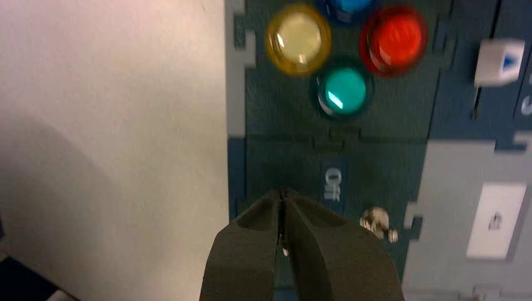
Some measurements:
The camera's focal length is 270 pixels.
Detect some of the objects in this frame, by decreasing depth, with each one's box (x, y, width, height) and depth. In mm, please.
metal toggle switch: [360, 207, 38, 36], 156 mm
green push button: [324, 68, 42, 47], 132 mm
yellow push button: [266, 4, 65, 71], 127 mm
red push button: [359, 6, 68, 70], 125 mm

